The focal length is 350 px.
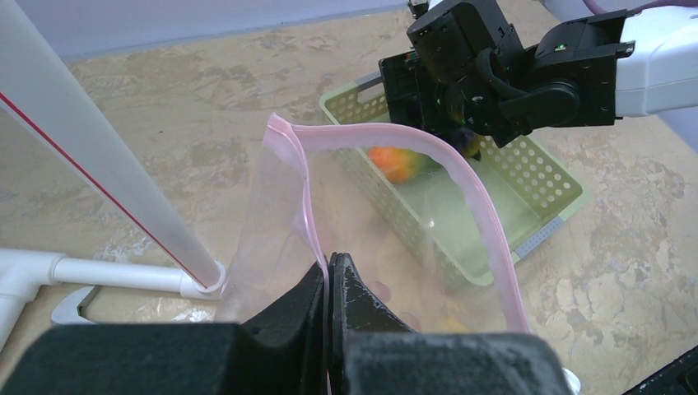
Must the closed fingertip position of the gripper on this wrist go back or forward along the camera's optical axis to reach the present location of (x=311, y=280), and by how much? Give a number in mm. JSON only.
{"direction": "back", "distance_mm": 39}

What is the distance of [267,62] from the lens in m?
0.580

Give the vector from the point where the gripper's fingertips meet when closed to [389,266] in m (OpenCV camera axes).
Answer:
(0.051, 0.056, 0.283)

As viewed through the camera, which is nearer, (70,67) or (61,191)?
(61,191)

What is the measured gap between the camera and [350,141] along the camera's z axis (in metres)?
0.165

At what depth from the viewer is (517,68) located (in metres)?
0.285

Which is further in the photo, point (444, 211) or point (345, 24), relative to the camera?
point (345, 24)

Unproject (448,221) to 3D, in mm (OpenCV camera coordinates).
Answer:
(124, 28, 469)

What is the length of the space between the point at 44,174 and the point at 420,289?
48.5 cm

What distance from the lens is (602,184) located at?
54.0 cm

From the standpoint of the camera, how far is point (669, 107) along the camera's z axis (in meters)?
0.235

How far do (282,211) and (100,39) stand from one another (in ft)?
1.391

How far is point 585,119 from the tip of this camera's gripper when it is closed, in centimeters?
23.4

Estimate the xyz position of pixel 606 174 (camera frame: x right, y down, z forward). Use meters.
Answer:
(0.396, -0.041, 0.551)

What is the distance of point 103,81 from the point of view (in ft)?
1.702

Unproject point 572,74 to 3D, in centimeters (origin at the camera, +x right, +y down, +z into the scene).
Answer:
(15.6, -9.0, 25.0)

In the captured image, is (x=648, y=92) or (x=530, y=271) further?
(x=530, y=271)

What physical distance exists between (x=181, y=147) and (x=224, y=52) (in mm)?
200

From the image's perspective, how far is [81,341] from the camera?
1.25 inches

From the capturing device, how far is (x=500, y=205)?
49.3 centimetres

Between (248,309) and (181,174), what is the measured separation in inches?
7.95

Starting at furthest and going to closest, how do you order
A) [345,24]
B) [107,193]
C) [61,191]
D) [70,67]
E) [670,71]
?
[345,24] > [70,67] > [61,191] > [670,71] > [107,193]

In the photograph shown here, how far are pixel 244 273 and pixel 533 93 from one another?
0.339 meters

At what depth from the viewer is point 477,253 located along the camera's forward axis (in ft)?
1.475

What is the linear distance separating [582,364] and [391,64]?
1.335ft

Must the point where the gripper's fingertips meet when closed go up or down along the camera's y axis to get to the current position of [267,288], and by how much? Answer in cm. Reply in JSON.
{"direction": "down", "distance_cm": 7.5}

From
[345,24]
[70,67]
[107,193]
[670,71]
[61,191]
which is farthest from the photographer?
[345,24]
